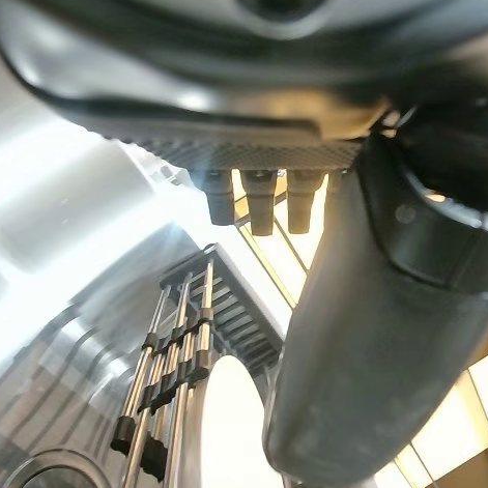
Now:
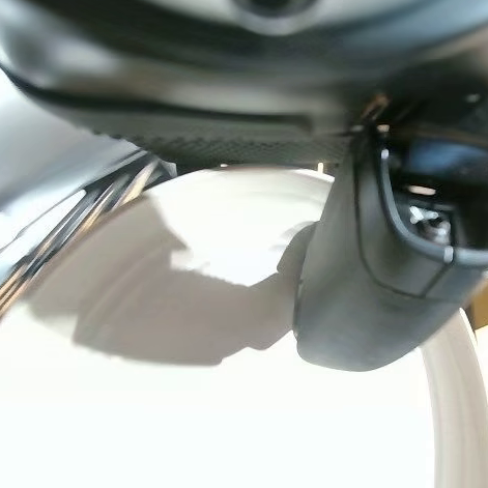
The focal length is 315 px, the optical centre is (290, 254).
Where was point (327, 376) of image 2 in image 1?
hidden
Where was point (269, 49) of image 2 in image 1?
on the gripper
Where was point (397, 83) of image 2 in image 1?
on the gripper
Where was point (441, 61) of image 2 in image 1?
on the gripper
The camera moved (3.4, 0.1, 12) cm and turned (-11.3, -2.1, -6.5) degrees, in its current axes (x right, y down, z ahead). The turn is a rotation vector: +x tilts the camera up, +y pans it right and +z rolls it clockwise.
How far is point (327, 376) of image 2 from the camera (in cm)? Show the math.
Match in image 1: hidden, so can't triangulate
Depth ≈ 12.6 cm
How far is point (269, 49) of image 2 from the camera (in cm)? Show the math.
Match in image 1: it moves with the camera, so can't triangulate
Depth ≈ 4.4 cm
